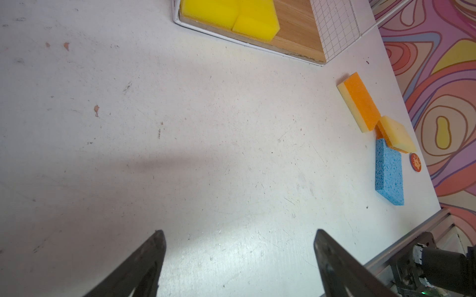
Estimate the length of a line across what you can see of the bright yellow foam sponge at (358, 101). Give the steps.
Real size ~ 11.6 cm
Endpoints: (346, 79), (374, 128)
Apparent size = sqrt((374 - 346)**2 + (128 - 79)**2) = 56 px
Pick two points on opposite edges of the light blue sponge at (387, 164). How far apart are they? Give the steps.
Real size ~ 11.7 cm
Endpoints: (386, 144), (390, 201)
Apparent size = sqrt((390 - 386)**2 + (201 - 144)**2) = 57 px
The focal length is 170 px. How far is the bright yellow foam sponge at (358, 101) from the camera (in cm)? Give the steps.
Depth = focal length * real size / apparent size = 170 * 11.6 / 56 = 35.2 cm
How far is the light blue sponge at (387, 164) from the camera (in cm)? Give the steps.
Depth = focal length * real size / apparent size = 170 * 11.7 / 57 = 34.9 cm
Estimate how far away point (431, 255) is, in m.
0.316
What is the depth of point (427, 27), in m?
0.536
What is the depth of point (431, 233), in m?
0.392
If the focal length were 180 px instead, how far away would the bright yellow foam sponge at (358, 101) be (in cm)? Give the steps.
Depth = focal length * real size / apparent size = 180 * 11.6 / 56 = 37.3 cm
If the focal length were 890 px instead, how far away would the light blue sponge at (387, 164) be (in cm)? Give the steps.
Depth = focal length * real size / apparent size = 890 * 11.7 / 57 = 182.7 cm
